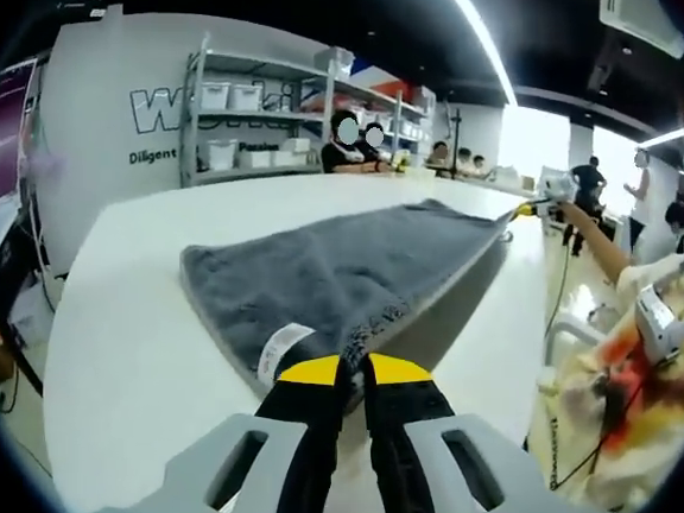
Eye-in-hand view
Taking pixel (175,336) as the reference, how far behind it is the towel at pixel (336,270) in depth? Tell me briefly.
About 4.7 inches.

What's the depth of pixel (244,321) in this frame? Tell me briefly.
Depth: 7.9 inches.

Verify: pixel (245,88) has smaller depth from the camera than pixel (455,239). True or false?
false

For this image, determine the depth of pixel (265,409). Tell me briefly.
Pixel (265,409) sits about 3.0 inches away.

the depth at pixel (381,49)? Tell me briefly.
It's 118.9 inches away.

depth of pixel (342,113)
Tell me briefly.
I'd say 67.9 inches.

